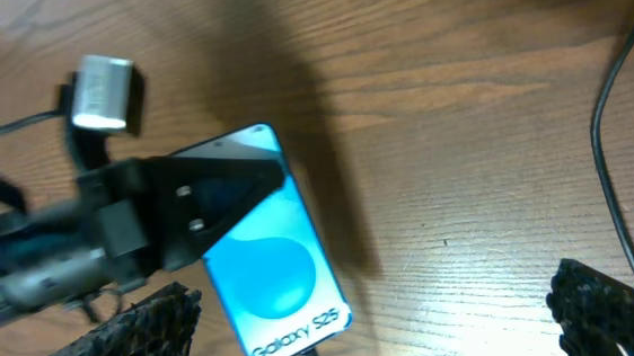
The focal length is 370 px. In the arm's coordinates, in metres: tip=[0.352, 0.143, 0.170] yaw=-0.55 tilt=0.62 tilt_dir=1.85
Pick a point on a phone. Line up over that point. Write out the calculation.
Phone: pixel (287, 308)
Where the gripper would land: (479, 217)
Offset right in the picture ≈ -0.113 m
Offset up in the picture ≈ -0.061 m
Picture right, in the arm's axes = (cos(yaw), sin(yaw)) = (cos(-0.55), sin(-0.55)) = (0.853, -0.523)
Picture up, in the arm's axes = (-sin(yaw), cos(yaw)) = (0.523, 0.853)
Move = offset right × picture right + offset up × picture up = -0.113 × (0.853, -0.523) + (-0.061) × (0.523, 0.853) = (-0.128, 0.007) m
New position = tip + move = (0.352, 0.143) + (-0.128, 0.007) = (0.224, 0.150) m
Length of the move = √((-0.128)² + 0.007²) = 0.128 m
Lined up before moving (within 0.02 m)? 0.128 ≥ 0.02, so no
